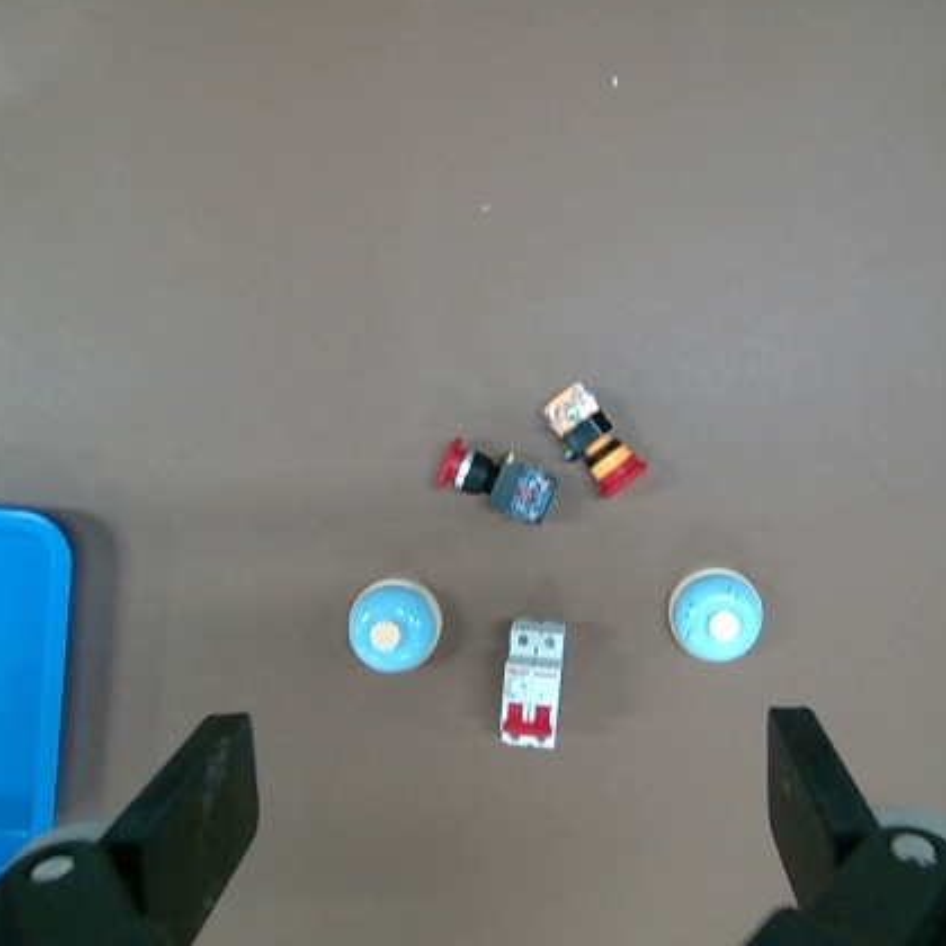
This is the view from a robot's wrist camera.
How much more must the gripper move forward for its fingers to be level with the white circuit breaker (cm)? 39.9
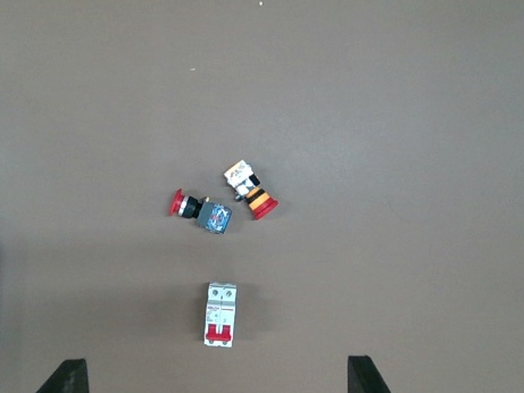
How much more must the gripper move forward for its fingers to be level with the white circuit breaker (cm)? 39.1
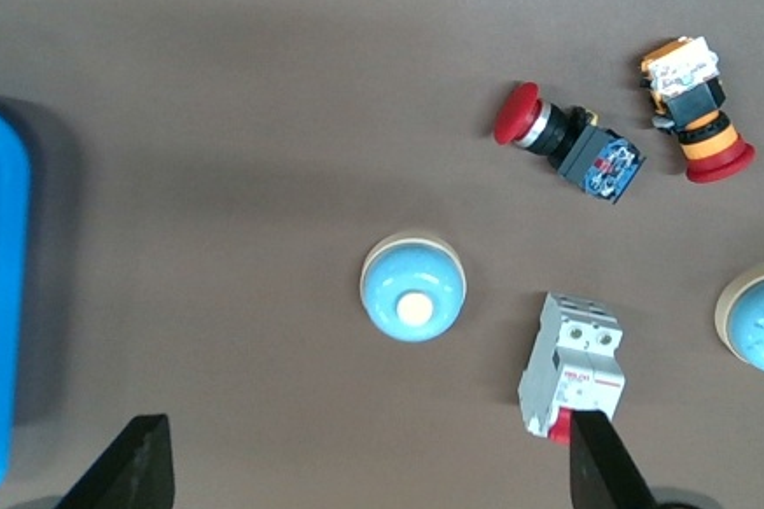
How much more must the gripper move forward for its fingers to be level with the white circuit breaker @ 572,375 (cm)? 19.5
